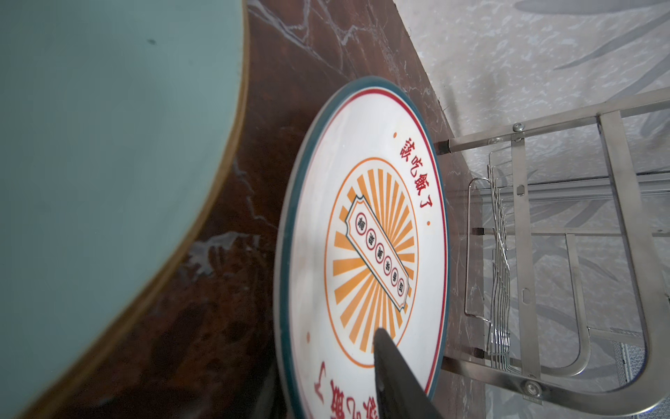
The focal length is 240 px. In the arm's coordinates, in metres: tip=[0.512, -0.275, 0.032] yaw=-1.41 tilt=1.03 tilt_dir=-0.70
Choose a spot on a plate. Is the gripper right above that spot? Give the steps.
Plate: pixel (361, 262)
Spot straight below the gripper: (316, 339)
Error right in the image ~ 0.044 m
Error up in the image ~ 0.026 m
Image right, in the arm's axes = (cos(yaw), sin(yaw)) = (cos(-1.41), sin(-1.41)) = (0.160, -0.987)
Image up, in the arm's axes = (-sin(yaw), cos(yaw)) = (0.987, 0.160)
Move = error right * image right + error up * image up = 0.044 * (0.160, -0.987) + 0.026 * (0.987, 0.160) = (0.033, -0.039) m
New position = tip + move = (0.512, -0.275) + (0.033, -0.039) = (0.545, -0.314) m
Distance to move = sqrt(0.033**2 + (-0.039)**2) = 0.051 m
Lined up (within 0.02 m)? 0.051 >= 0.02, so no
